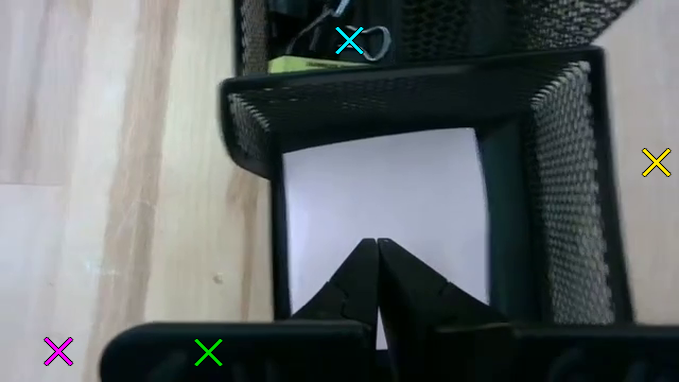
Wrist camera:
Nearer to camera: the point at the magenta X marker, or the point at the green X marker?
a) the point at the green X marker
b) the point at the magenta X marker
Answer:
a
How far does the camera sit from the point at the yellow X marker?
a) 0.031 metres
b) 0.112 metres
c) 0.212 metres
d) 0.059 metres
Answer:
b
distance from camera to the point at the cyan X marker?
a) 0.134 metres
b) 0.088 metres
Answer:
a
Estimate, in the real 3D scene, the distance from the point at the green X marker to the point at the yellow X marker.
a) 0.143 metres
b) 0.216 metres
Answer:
a
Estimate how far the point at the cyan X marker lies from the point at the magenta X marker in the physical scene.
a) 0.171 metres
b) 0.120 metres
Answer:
a
